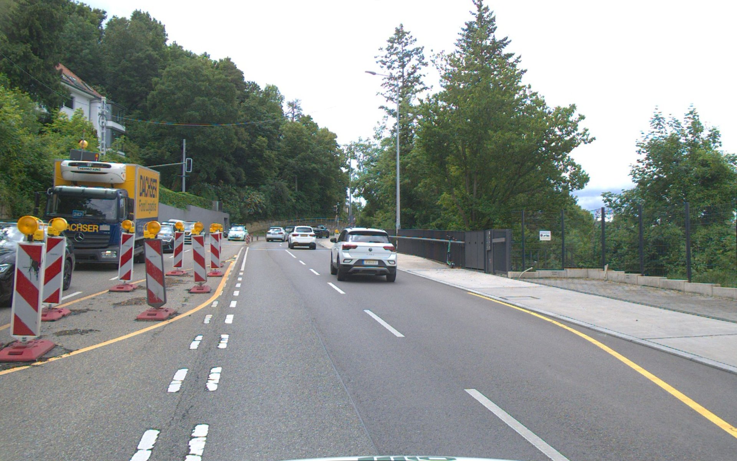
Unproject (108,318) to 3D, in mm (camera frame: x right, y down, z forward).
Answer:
(-4360, 1426, 10165)

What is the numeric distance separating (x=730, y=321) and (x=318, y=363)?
7.56 meters

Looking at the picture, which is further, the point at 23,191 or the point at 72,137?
the point at 72,137

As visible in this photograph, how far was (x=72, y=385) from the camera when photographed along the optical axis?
5.96 m

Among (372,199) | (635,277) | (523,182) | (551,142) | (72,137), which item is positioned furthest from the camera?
(372,199)

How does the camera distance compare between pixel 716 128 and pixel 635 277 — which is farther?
pixel 716 128

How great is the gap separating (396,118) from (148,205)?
2943cm

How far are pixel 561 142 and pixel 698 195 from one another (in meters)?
6.56

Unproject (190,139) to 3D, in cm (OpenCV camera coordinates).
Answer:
(-2349, -1069, 7934)

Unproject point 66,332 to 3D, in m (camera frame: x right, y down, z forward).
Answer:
(-4.32, 1.41, 8.69)

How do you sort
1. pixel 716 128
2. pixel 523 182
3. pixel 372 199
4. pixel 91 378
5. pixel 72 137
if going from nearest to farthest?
1. pixel 91 378
2. pixel 716 128
3. pixel 523 182
4. pixel 72 137
5. pixel 372 199

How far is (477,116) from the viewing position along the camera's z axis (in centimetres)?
2480

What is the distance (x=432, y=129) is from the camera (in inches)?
1037

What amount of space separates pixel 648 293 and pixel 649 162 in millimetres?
7291

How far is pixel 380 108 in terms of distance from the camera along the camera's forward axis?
5149 cm

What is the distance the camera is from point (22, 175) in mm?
25935

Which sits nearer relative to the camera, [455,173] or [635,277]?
[635,277]

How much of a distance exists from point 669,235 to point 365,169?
4489 centimetres

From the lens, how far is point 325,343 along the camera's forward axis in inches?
325

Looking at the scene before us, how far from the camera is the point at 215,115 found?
260ft

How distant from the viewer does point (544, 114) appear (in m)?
25.4

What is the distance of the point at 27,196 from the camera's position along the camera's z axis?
83.9 feet

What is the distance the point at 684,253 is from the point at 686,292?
2.49 m
